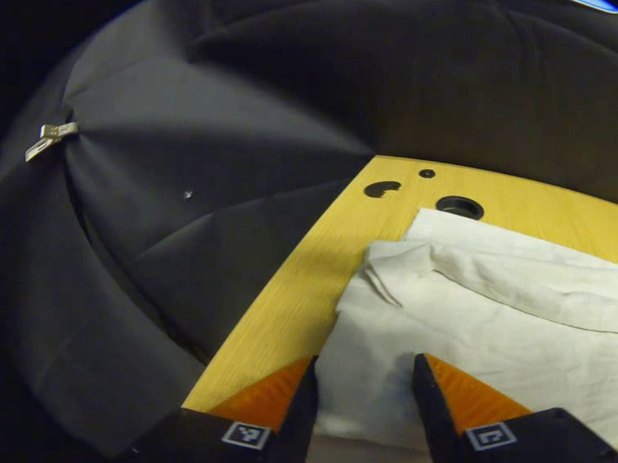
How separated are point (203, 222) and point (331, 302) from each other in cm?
31.8

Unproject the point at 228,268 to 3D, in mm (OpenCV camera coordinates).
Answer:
(-147, 70, 451)

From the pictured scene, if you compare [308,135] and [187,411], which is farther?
[308,135]

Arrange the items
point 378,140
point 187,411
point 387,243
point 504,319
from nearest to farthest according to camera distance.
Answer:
point 187,411 < point 504,319 < point 387,243 < point 378,140

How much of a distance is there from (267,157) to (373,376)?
0.358 m

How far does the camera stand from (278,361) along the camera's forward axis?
0.149 m

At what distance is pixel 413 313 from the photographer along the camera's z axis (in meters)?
0.155

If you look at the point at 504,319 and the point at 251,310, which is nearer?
the point at 504,319

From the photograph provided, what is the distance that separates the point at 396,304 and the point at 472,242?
0.106 metres

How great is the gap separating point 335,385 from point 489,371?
0.093 m

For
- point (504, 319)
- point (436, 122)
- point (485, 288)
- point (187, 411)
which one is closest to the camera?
point (187, 411)

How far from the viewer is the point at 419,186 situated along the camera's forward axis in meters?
0.296

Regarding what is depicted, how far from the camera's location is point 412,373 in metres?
0.115

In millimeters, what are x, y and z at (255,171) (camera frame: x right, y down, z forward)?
(-87, -106, 398)

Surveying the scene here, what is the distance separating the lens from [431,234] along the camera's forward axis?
0.726 ft

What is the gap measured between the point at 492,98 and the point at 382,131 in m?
0.159

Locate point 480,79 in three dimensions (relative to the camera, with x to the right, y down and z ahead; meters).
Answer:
(0.171, -0.203, 0.198)

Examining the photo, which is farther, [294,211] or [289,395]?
[294,211]

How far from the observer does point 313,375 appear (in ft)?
0.399

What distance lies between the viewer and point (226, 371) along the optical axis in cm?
14.7

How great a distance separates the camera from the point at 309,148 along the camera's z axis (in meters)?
0.379

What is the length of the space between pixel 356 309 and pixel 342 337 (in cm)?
2.7

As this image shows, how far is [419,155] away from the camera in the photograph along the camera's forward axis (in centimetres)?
34.5
